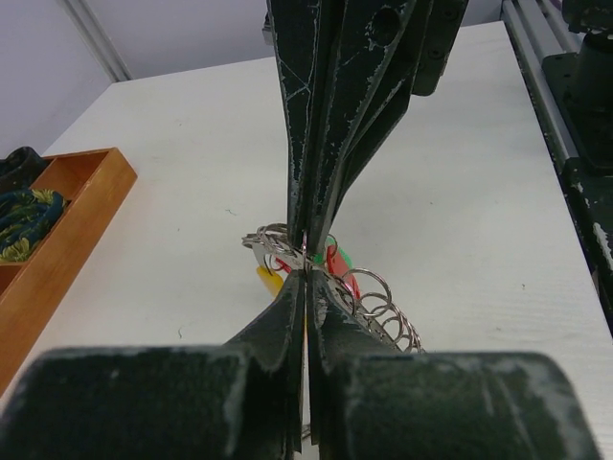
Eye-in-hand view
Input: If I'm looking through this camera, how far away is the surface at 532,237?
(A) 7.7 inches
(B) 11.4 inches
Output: (B)
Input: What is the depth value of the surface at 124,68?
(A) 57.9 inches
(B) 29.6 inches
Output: (B)
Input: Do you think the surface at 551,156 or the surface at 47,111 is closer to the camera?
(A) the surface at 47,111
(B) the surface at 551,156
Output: (B)
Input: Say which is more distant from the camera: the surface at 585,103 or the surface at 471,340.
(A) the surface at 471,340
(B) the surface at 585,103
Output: (B)
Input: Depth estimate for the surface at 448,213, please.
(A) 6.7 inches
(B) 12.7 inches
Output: (B)
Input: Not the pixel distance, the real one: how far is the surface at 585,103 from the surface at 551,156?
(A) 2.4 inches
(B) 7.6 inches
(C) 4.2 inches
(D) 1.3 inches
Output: (A)
